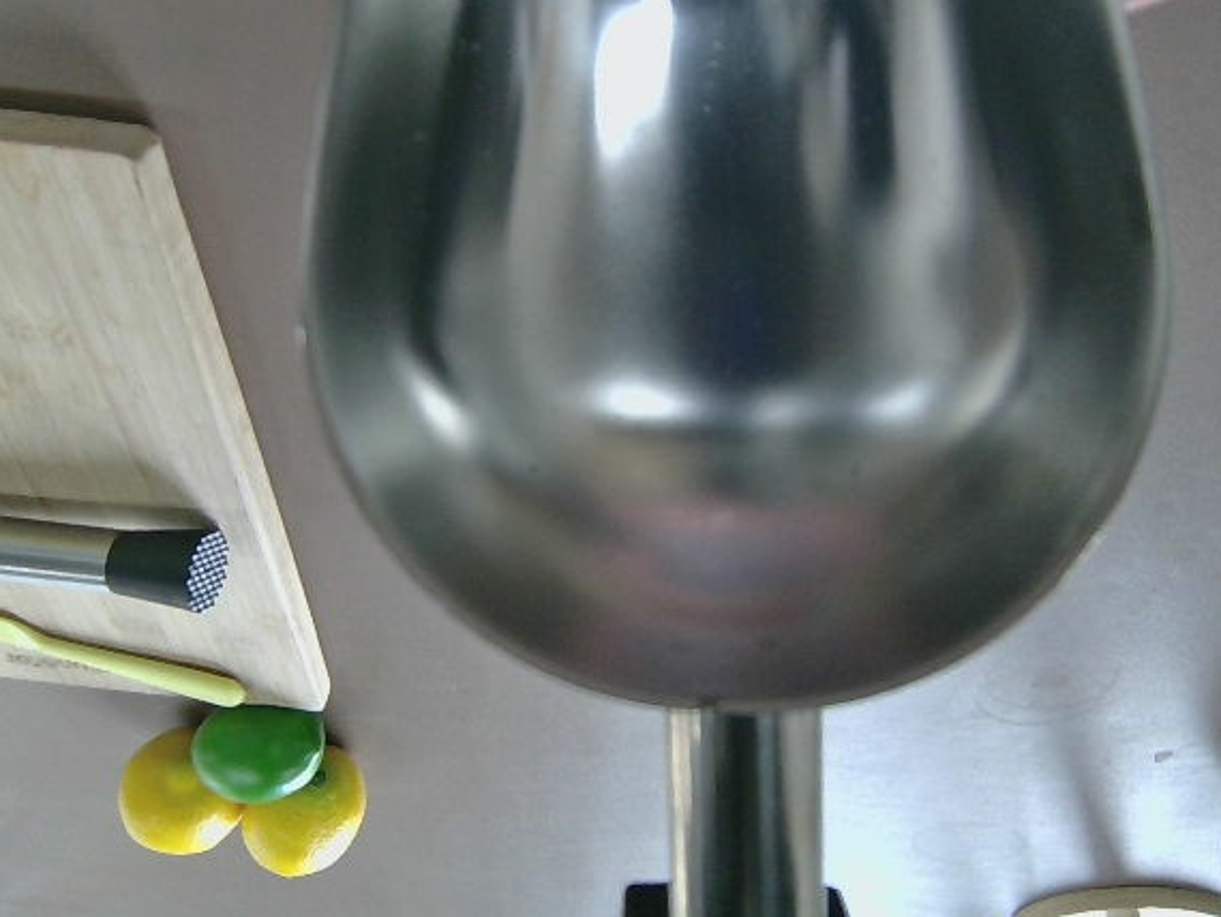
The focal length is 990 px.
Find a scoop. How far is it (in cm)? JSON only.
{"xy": [737, 305], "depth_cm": 11.4}
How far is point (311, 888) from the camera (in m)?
0.764
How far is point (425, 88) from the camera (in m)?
0.124
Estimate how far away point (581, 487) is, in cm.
11.5
